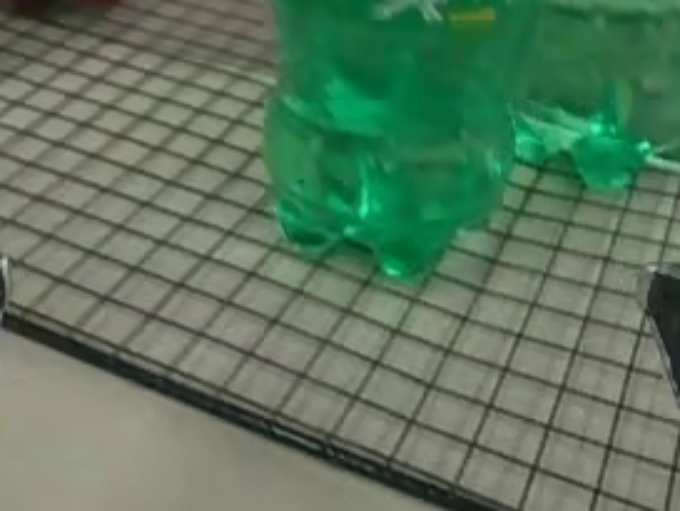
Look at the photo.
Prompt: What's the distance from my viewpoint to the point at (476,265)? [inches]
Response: About 10.3 inches from the camera.

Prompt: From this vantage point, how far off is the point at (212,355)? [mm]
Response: It's about 226 millimeters away.

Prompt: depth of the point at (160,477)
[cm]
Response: Roughly 19.8 centimeters.

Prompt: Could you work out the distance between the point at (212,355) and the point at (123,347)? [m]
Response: That's roughly 0.020 meters.

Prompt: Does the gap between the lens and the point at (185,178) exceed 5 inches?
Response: Yes.

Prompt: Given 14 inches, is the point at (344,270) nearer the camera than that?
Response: Yes.

